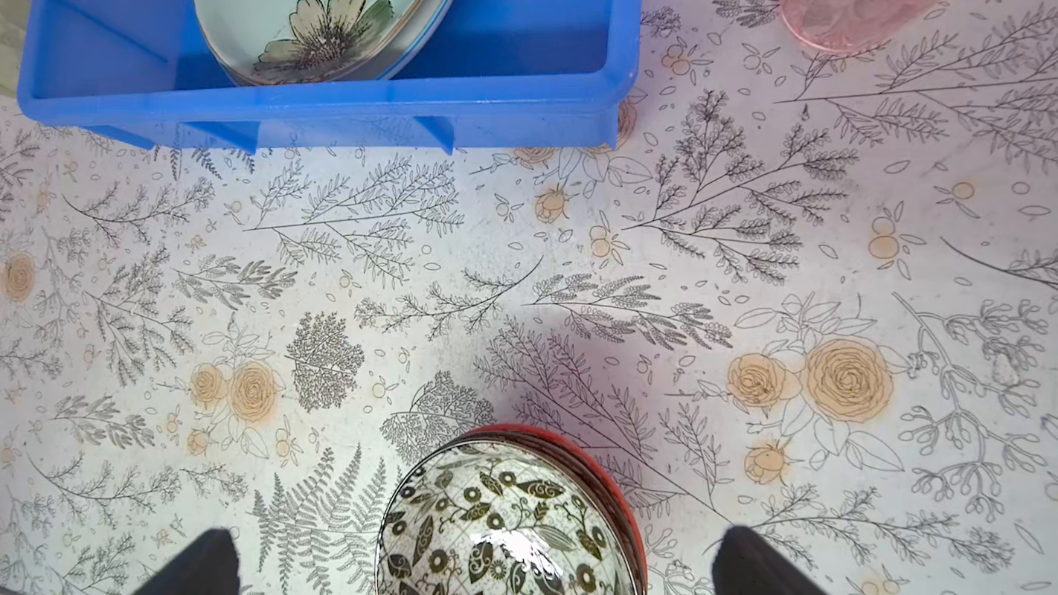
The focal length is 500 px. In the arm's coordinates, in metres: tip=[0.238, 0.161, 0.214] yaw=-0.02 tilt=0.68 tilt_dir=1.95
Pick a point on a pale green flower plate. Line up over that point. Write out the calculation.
Pale green flower plate: pixel (289, 30)
Spot straight below the gripper: (560, 444)
Error right in the picture ≈ -0.174 m
Error up in the picture ≈ 0.232 m
Picture right, in the arm's axes = (cos(yaw), sin(yaw)) = (cos(-0.02), sin(-0.02)) = (1.000, -0.020)
Picture up, in the arm's axes = (-sin(yaw), cos(yaw)) = (0.020, 1.000)
Move = error right * picture right + error up * picture up = -0.174 * (1.000, -0.020) + 0.232 * (0.020, 1.000) = (-0.169, 0.235) m
New position = tip + move = (0.238, 0.161) + (-0.169, 0.235) = (0.069, 0.396) m
Length of the move = sqrt((-0.169)^2 + 0.235^2) = 0.289 m
Lined up already (within 0.02 m)? 0.289 >= 0.02, so no
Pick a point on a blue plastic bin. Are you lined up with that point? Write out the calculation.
Blue plastic bin: pixel (120, 52)
Spot straight below the gripper: (560, 444)
Error right in the picture ≈ -0.305 m
Error up in the picture ≈ 0.234 m
Picture right, in the arm's axes = (cos(yaw), sin(yaw)) = (cos(-0.02), sin(-0.02)) = (1.000, -0.020)
Picture up, in the arm's axes = (-sin(yaw), cos(yaw)) = (0.020, 1.000)
Move = error right * picture right + error up * picture up = -0.305 * (1.000, -0.020) + 0.234 * (0.020, 1.000) = (-0.300, 0.240) m
New position = tip + move = (0.238, 0.161) + (-0.300, 0.240) = (-0.062, 0.401) m
Length of the move = sqrt((-0.300)^2 + 0.240^2) = 0.384 m
Lined up (within 0.02 m)? 0.384 >= 0.02, so no
